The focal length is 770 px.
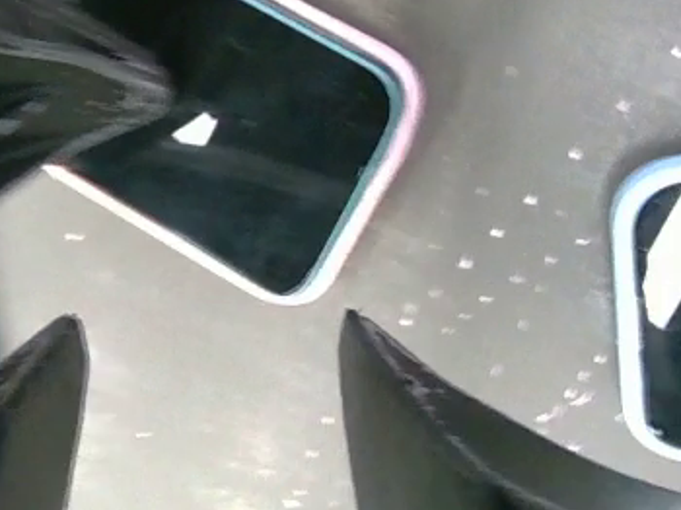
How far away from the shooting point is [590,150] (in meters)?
0.188

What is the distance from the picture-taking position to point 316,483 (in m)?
0.244

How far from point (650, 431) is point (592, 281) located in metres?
0.038

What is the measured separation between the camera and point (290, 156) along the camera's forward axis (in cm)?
19.4

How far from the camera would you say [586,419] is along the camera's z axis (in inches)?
8.39

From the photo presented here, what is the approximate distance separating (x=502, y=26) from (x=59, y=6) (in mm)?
101

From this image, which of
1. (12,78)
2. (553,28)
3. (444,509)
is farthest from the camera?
(553,28)

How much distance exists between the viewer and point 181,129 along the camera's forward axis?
0.656ft

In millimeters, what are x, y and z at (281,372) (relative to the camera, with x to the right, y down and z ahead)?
(-18, 36, 233)

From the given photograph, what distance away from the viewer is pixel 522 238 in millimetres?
200

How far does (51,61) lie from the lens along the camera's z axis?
14.4 cm

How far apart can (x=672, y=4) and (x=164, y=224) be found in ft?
0.444

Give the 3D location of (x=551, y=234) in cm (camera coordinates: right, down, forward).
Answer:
(5.1, -0.5, 19.7)

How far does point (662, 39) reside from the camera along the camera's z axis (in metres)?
0.176

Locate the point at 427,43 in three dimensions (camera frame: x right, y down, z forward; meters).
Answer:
(0.021, -0.051, 0.188)

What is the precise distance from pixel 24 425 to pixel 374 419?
5.2 cm

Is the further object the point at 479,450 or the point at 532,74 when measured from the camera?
the point at 532,74

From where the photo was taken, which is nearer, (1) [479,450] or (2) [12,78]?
(1) [479,450]

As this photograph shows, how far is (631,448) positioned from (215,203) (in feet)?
0.419

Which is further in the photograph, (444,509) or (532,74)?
(532,74)

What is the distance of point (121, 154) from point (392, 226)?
77 millimetres

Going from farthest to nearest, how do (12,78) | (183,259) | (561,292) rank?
1. (183,259)
2. (561,292)
3. (12,78)

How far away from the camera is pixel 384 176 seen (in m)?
0.189
